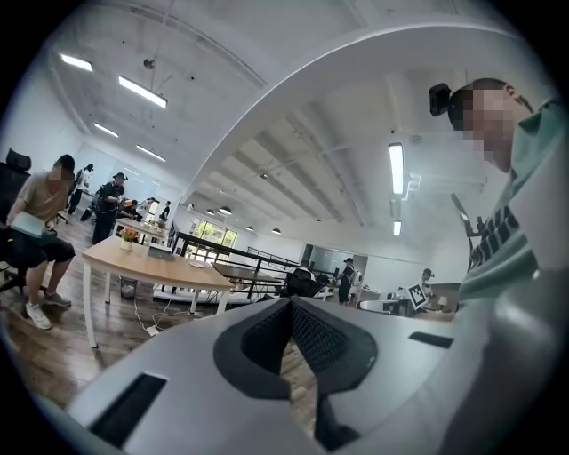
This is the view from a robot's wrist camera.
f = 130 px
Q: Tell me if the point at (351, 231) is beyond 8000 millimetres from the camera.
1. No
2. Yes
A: 1. No
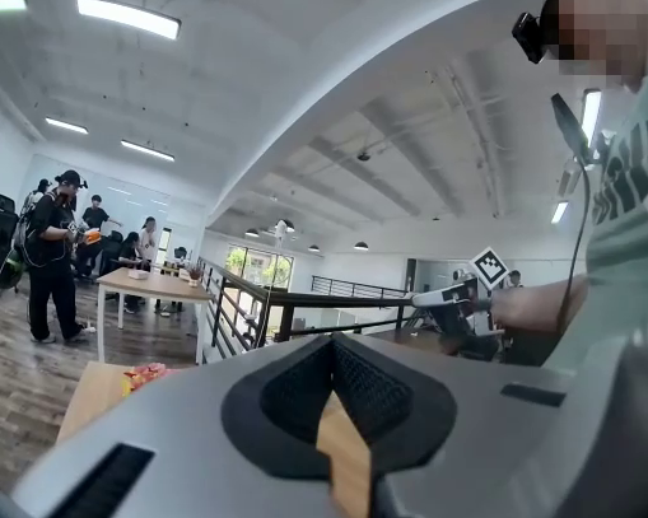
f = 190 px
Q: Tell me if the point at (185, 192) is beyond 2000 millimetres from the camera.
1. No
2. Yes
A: 2. Yes
